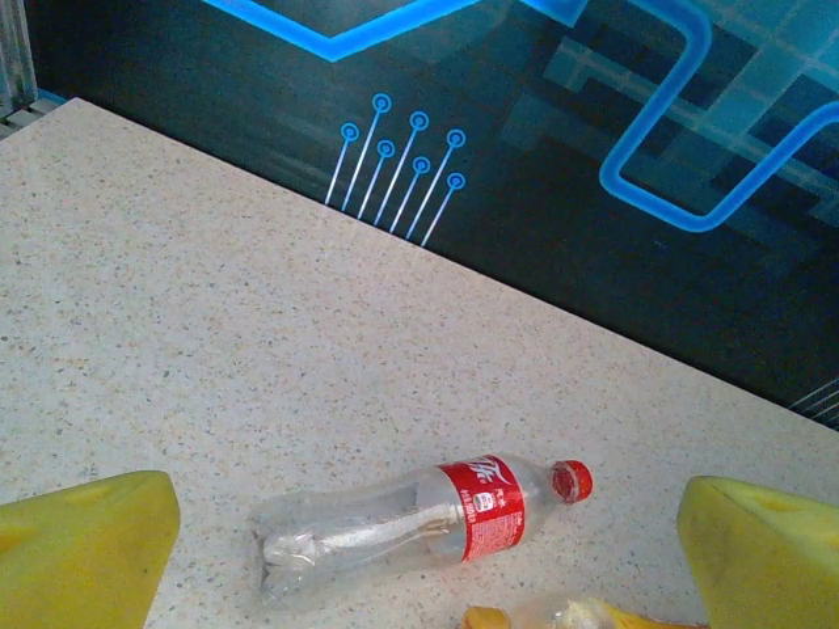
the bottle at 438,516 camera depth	11.9 inches
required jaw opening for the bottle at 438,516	2.3 inches
